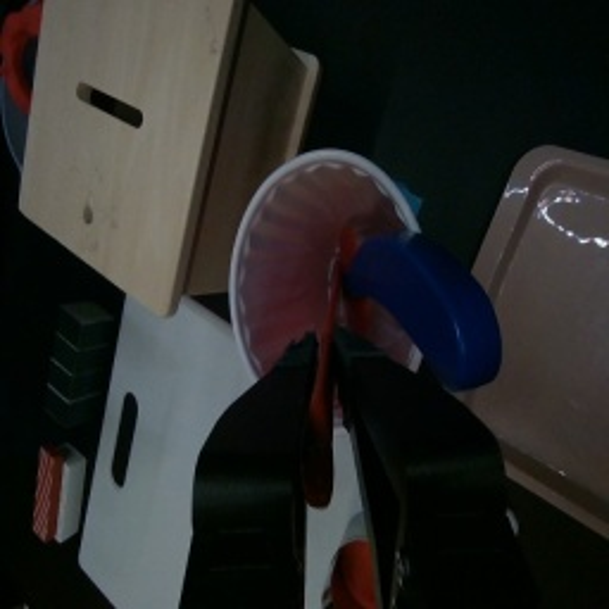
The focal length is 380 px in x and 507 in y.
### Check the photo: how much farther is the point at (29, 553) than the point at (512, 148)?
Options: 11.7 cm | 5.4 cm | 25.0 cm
25.0 cm

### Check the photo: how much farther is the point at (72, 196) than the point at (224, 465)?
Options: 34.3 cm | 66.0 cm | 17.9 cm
17.9 cm

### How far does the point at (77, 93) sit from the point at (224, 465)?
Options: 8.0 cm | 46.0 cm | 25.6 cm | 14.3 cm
25.6 cm

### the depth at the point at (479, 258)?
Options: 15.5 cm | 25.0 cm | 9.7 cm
25.0 cm

